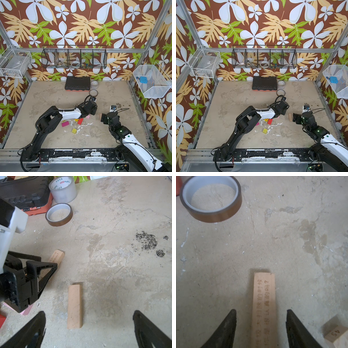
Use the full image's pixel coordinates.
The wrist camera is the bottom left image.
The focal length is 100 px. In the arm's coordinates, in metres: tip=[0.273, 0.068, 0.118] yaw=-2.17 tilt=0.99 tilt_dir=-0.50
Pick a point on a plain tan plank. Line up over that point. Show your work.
Plain tan plank: pixel (74, 305)
Spot straight below the gripper: (96, 318)
Error right in the picture: about -0.042 m
Error up in the picture: about 0.021 m
Picture right, in the arm's axes = (cos(yaw), sin(yaw)) = (cos(-2.17), sin(-2.17)) = (-0.564, -0.826)
Picture up, in the arm's axes = (-sin(yaw), cos(yaw)) = (0.826, -0.564)
Move = error right * picture right + error up * picture up = -0.042 * (-0.564, -0.826) + 0.021 * (0.826, -0.564) = (0.041, 0.023) m
Target = tip + move = (0.273, 0.068) + (0.041, 0.023) = (0.314, 0.091) m
Length of the move = sqrt(0.041^2 + 0.023^2) = 0.047 m
Lined up already (within 0.02 m)? 0.047 >= 0.02, so no
